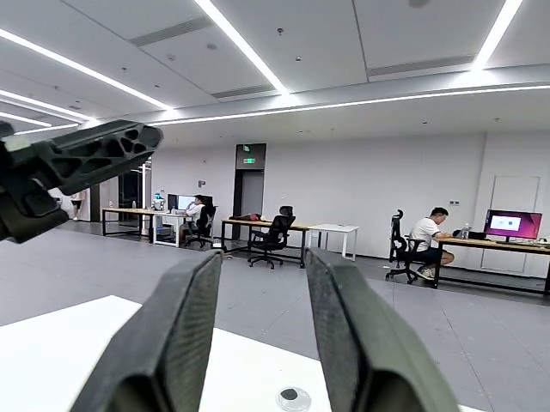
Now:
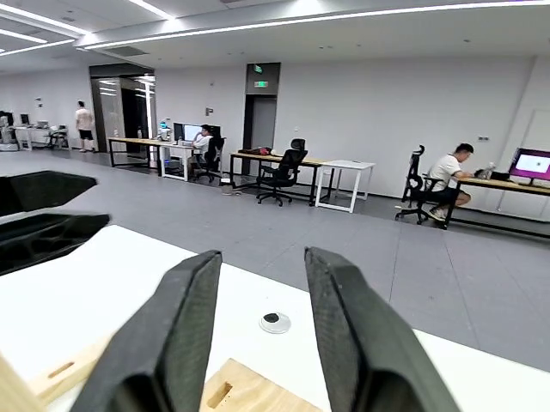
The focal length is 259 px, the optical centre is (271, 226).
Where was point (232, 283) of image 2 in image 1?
[242, 356]
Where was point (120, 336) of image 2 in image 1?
on the gripper
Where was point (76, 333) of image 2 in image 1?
out of view
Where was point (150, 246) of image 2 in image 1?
hidden
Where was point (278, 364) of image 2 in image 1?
out of view
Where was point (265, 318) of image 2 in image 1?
[283, 394]
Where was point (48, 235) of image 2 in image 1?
hidden
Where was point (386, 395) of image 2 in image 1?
on the gripper
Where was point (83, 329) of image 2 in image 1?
out of view
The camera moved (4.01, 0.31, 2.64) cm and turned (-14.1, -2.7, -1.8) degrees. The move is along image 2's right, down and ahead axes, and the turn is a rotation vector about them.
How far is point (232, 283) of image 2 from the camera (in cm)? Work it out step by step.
Match in image 1: (242, 356)
Lens distortion: small
With the camera's turn undone = (242, 356) rotated by (14.1, 2.7, 1.8) degrees = (254, 283)
Disparity in x = 254 - 232 = 22 px
Pixels from centre = 254 - 271 = -17 px
Depth = (focal length * move right - pixels from centre * move ahead) / disparity = (259 * 4.01 - (-17) * 2.64) / 22 = (1038.59 - (-44.88)) / 22 = 1083.47 / 22 = 49.2 cm
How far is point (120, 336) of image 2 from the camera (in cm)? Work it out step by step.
Match in image 1: it moves with the camera, so can't triangulate
Depth: about 5.9 cm
